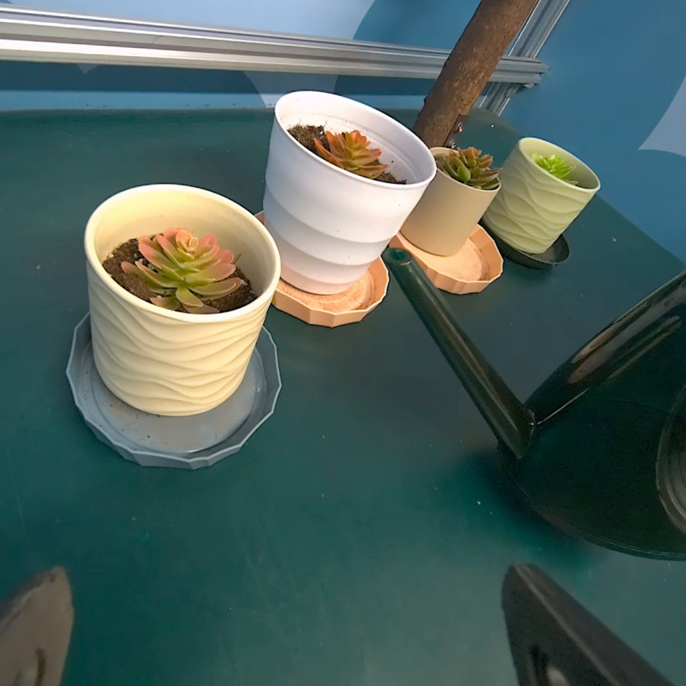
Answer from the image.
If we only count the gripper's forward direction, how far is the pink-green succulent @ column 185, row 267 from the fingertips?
17.3 centimetres
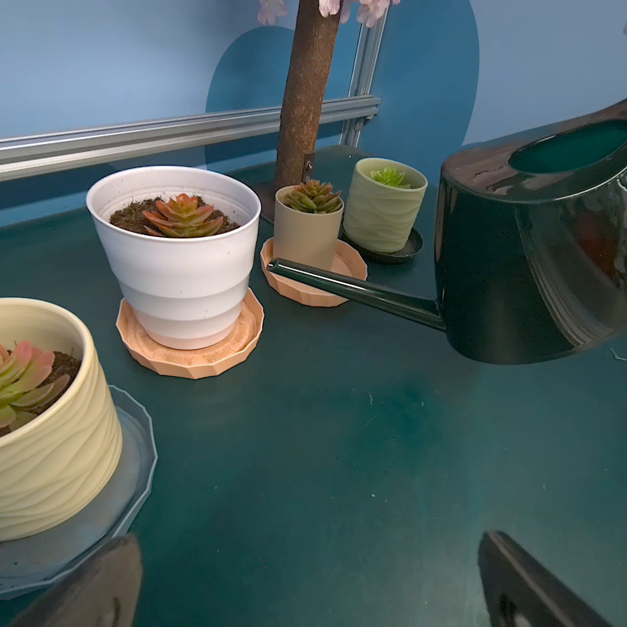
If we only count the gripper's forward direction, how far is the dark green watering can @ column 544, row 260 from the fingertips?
14.3 centimetres
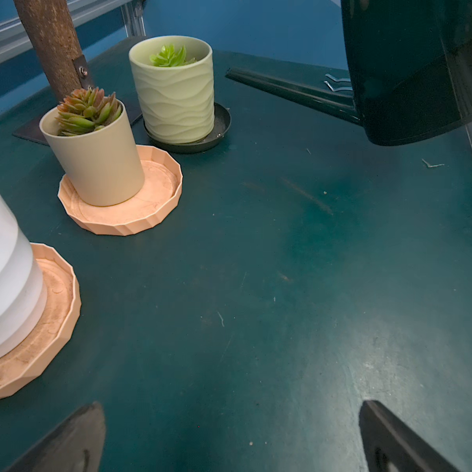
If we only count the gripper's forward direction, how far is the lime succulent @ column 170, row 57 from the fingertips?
36.1 centimetres
